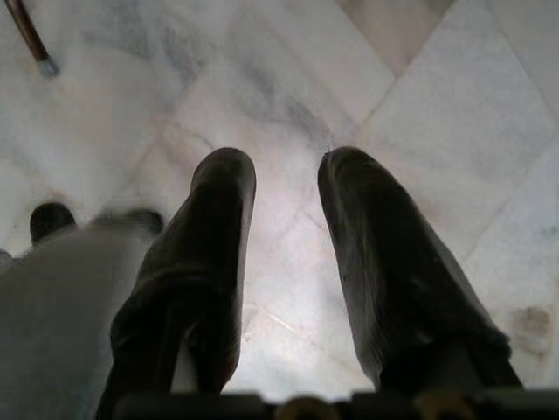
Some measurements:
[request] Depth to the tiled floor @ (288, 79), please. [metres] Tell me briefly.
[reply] 0.642 m.
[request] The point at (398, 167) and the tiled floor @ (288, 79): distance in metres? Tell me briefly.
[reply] Close to 0.267 m.
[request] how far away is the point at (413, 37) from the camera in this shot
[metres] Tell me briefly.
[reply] About 0.670 m.
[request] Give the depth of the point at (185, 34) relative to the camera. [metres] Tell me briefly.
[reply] 0.617 m or so.
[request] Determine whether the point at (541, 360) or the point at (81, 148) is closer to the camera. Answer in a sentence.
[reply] The point at (81, 148) is nearer the lens.
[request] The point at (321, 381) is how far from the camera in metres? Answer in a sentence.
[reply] Its depth is about 0.686 m.
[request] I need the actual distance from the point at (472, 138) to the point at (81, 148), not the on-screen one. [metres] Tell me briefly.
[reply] Straight line: 0.725 m.
